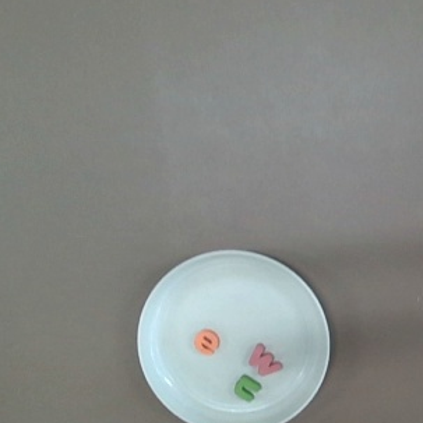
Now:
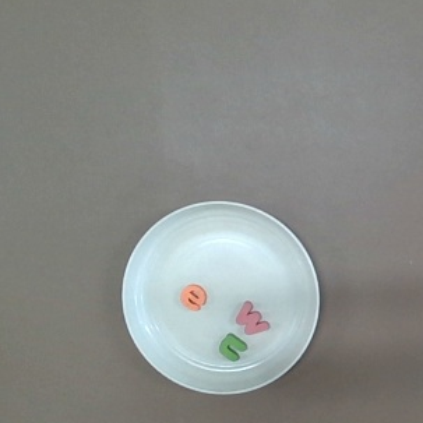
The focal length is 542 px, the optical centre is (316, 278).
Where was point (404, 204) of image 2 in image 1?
[409, 242]
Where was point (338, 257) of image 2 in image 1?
[346, 297]
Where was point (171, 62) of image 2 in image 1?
[172, 114]
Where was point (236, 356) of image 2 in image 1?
[251, 396]
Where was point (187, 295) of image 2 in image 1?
[201, 340]
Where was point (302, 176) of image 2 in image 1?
[307, 220]
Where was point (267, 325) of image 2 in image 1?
[280, 366]
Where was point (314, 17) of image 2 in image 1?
[312, 63]
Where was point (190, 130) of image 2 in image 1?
[195, 180]
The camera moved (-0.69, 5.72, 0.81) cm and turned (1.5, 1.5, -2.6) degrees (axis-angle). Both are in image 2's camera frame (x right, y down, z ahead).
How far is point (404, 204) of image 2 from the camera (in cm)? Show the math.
Same point in image 1: (409, 242)
Lens distortion: small
Without the rotation = (409, 242) rotated by (-1.5, -1.5, 2.6) degrees = (396, 260)
Shift in y = 260 - 204 = 56 px
Pixels from centre = 260 - 278 = -18 px
Depth = (focal length · move down - pixels from centre · move ahead) / shift = (542 · 5.72 - (-18) · 0.81) / 56 = (3100.24 - (-14.58)) / 56 = 3114.82 / 56 = 55.6 cm
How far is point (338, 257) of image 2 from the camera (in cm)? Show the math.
Same point in image 1: (346, 297)
Lens distortion: small
Without the rotation = (346, 297) rotated by (-1.5, -1.5, 2.6) degrees = (331, 312)
Shift in y = 312 - 257 = 55 px
Pixels from centre = 312 - 278 = 34 px
Depth = (focal length · move down - pixels from centre · move ahead) / shift = (542 · 5.72 - 34 · 0.81) / 55 = (3100.24 - 27.54) / 55 = 3072.7 / 55 = 55.9 cm
